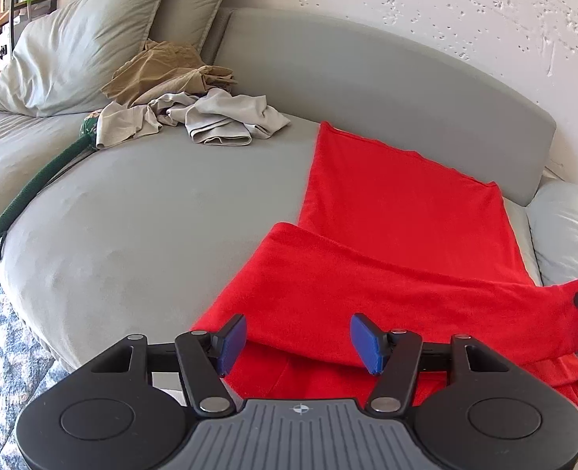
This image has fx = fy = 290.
Which is more close to camera, the red garment @ column 397, row 217 or pixel column 326, row 261? -> pixel column 326, row 261
What's the depth to the grey sofa seat @ column 142, row 217 (cm)? No need to be exact. Leave out the unit. -> 29
Is pixel column 231, row 155 more in the foreground than pixel column 311, row 368? -> no
How far away from the viewer does pixel column 333, row 221 sit (cm)? No need to be exact. Leave out the unit. -> 34
Is it the case that pixel column 121, row 352 is closer to the camera than pixel column 316, row 169? -> yes
Please compute the straight-line distance between pixel column 549, row 290 and the grey sofa seat @ column 142, row 217. Answer in cm. No need to be exact. Leave out the unit. -> 53
What's the distance to pixel column 549, row 290 from the camera position (cm)? No need to be exact. Leave out the unit. -> 28
